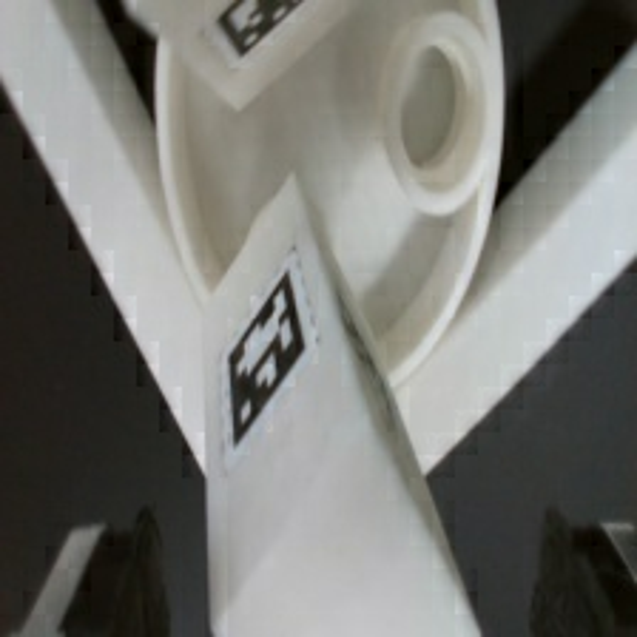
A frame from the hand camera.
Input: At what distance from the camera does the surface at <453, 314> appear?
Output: The range from the camera to the surface at <453, 314> is 14.4 cm.
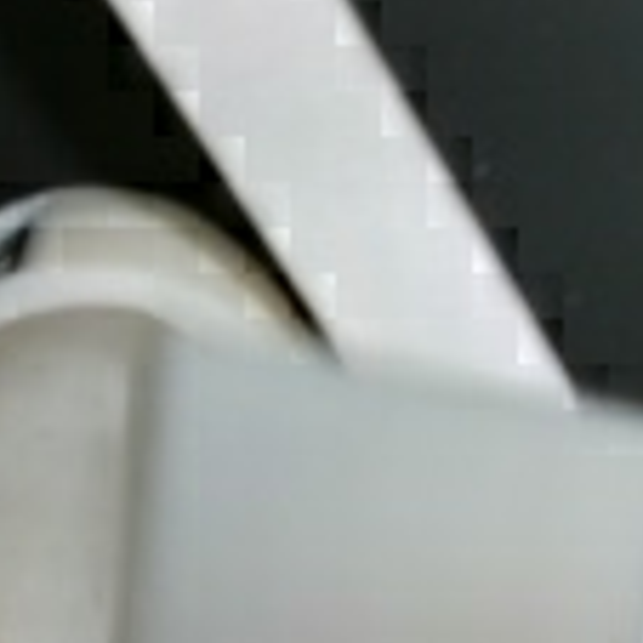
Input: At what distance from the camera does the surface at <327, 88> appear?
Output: The range from the camera to the surface at <327, 88> is 11.9 cm.
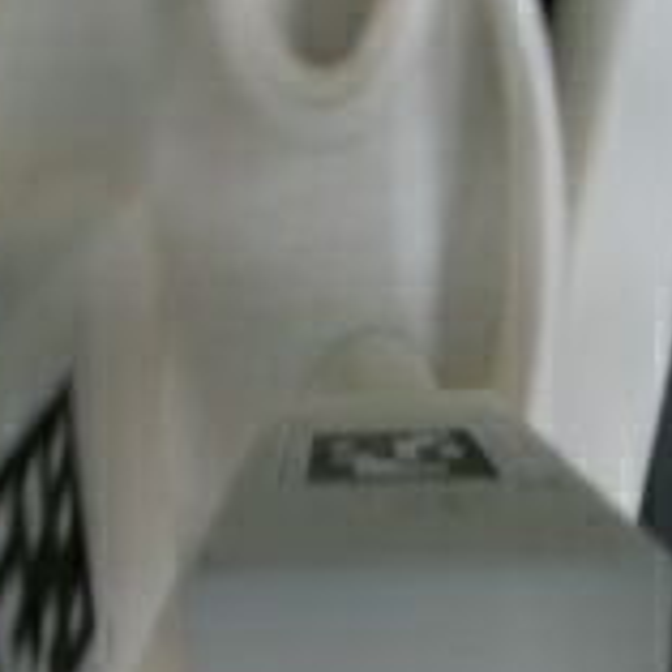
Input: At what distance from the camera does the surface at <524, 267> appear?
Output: The range from the camera to the surface at <524, 267> is 11.8 cm.
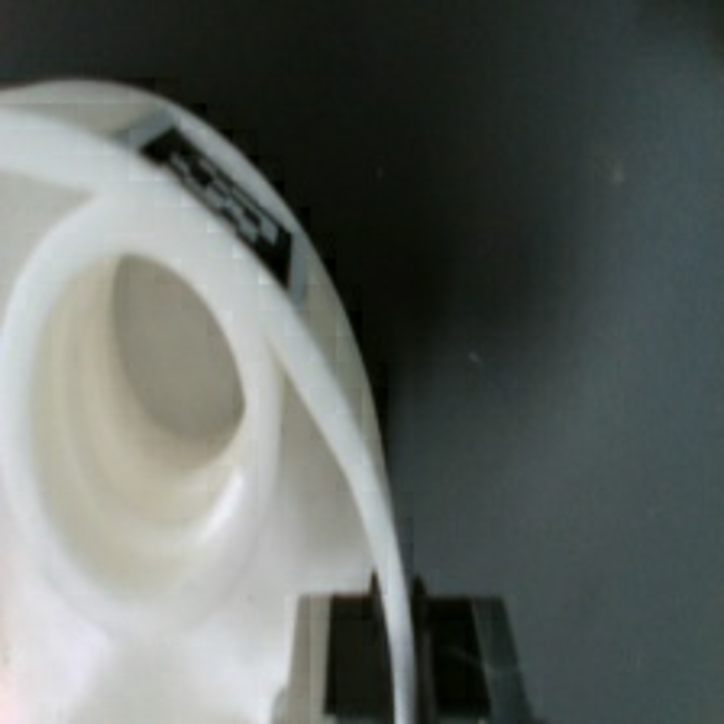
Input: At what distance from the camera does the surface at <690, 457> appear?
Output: The range from the camera to the surface at <690, 457> is 11.0 cm.
